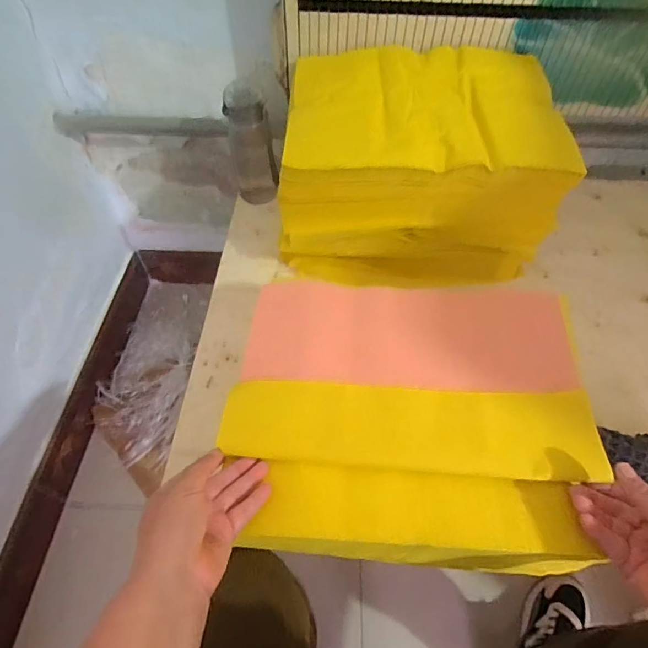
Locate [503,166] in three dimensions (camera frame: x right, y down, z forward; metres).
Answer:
(0.206, -0.181, 0.478)

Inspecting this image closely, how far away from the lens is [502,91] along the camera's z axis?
55.2 cm

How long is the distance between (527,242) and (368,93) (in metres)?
0.301

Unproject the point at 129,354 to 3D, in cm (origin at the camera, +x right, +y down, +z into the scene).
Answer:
(-48.1, 7.4, 103.2)

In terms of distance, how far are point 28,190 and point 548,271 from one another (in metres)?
0.903

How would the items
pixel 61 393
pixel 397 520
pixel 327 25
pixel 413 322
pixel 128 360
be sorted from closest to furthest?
pixel 397 520 < pixel 413 322 < pixel 327 25 < pixel 61 393 < pixel 128 360

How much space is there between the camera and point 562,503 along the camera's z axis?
0.366m

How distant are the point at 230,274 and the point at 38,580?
2.216ft

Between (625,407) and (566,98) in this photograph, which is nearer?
(625,407)

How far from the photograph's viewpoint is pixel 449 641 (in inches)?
28.23

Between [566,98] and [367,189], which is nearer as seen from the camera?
[367,189]

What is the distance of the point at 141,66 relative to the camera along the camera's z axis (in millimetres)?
765

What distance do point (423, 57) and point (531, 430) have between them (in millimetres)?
532

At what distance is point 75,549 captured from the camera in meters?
0.808

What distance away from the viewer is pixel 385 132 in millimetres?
514

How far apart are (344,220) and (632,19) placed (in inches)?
20.58

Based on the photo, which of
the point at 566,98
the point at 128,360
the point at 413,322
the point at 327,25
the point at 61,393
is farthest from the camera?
the point at 128,360

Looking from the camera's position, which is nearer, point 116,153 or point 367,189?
point 367,189

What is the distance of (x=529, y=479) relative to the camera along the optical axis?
376 millimetres

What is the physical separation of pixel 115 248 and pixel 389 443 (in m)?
0.891

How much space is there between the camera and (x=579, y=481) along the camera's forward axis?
0.371 meters

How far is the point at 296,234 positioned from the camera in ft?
1.865

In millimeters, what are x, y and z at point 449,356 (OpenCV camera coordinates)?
(137, 35, 456)
